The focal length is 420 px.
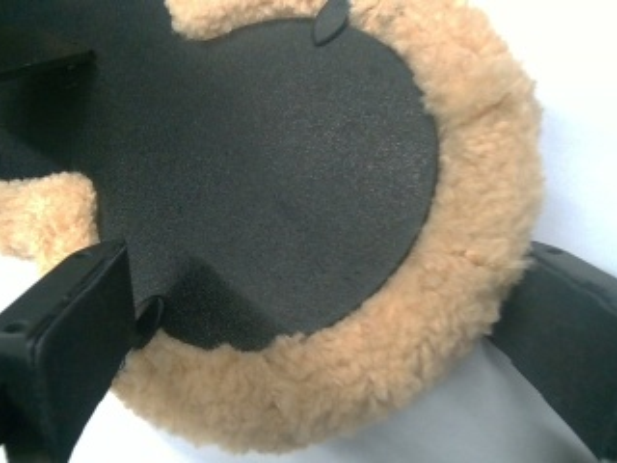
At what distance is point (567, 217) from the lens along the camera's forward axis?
111mm

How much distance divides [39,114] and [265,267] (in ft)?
0.312

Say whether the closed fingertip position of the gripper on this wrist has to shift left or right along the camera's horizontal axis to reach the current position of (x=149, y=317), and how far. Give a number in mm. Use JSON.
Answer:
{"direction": "left", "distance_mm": 35}

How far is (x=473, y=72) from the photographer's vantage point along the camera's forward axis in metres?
0.086

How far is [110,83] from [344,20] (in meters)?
0.070

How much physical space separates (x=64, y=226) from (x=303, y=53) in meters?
0.078

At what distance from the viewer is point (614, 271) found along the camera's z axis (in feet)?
0.343

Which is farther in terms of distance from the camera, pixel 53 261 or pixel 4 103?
pixel 4 103

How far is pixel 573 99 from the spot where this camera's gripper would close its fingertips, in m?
0.085

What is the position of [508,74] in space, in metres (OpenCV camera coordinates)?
(0.037, -0.030, 0.082)

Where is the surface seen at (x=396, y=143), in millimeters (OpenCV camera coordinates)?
(20, -20, 100)

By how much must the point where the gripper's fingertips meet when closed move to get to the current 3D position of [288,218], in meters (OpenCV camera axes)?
(-0.003, -0.009, -0.021)

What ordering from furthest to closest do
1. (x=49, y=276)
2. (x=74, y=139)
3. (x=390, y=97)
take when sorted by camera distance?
(x=74, y=139)
(x=390, y=97)
(x=49, y=276)

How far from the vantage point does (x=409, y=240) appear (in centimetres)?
8.3

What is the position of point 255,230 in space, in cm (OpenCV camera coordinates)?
(-1.2, 0.0, 9.3)

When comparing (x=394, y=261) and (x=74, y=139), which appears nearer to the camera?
(x=394, y=261)

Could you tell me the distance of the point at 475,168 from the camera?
90 mm

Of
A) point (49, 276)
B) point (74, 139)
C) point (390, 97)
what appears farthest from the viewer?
point (74, 139)

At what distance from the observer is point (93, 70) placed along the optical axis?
0.126 metres

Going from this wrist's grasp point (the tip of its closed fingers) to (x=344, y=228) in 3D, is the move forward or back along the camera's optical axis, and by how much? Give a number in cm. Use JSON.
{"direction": "back", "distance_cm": 2.5}

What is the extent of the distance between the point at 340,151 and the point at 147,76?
0.212 feet

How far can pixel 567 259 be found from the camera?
7.7cm

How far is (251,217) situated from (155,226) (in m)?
0.025

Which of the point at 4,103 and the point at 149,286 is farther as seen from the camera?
the point at 4,103

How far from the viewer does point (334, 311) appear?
85 mm

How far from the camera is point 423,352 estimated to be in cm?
7.8

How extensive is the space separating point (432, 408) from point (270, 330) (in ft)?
0.152
